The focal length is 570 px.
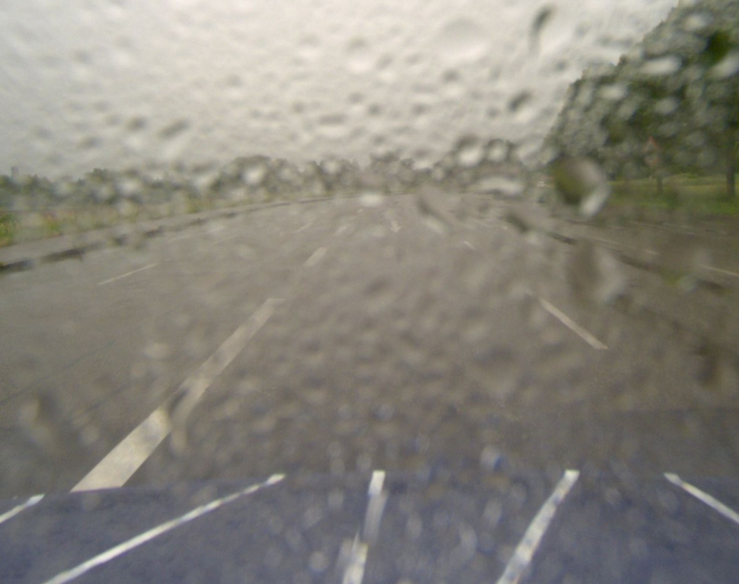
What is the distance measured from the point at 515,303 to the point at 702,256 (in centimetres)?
613

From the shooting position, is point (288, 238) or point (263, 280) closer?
point (263, 280)

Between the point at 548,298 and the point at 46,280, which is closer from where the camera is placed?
the point at 548,298

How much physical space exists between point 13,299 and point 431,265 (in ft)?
23.8

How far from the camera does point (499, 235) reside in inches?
637

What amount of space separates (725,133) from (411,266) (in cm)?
2632

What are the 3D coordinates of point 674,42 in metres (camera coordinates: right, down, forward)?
(15.48, -12.58, 26.88)

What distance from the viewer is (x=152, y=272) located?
11.6 metres

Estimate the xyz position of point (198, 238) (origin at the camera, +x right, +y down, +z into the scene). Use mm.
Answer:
(-5570, -1840, 18771)

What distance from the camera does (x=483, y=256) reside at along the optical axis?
12140 mm

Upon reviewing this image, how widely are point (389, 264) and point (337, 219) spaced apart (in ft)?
43.0

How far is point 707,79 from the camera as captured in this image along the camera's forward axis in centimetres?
2482

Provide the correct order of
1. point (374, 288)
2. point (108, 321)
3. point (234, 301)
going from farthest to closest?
point (374, 288)
point (234, 301)
point (108, 321)

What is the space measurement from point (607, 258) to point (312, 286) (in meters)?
5.89

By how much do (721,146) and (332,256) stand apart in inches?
1012

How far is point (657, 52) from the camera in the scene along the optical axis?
2828 centimetres

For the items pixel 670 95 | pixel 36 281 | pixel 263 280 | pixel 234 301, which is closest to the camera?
pixel 234 301

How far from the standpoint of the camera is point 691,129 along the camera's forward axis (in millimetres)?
33842

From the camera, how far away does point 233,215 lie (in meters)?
29.6

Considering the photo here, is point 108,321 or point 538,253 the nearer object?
point 108,321

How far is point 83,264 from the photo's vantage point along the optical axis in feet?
49.9

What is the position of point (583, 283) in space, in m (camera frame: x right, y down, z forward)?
(3.31, -0.17, 8.88)

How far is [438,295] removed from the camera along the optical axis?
840cm
